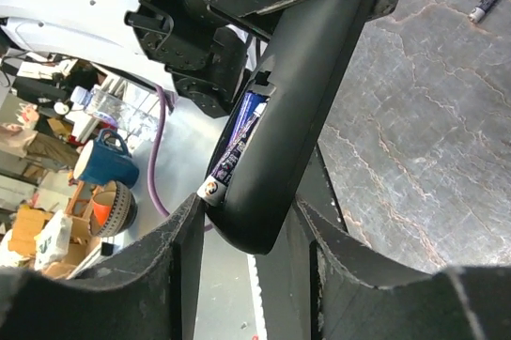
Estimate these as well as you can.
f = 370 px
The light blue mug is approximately 4.3 inches in width.
